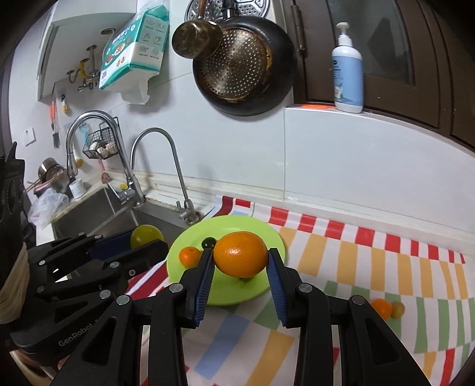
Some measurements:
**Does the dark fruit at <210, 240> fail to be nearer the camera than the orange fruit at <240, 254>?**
yes

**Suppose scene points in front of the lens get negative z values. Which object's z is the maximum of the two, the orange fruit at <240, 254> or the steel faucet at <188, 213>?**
the orange fruit

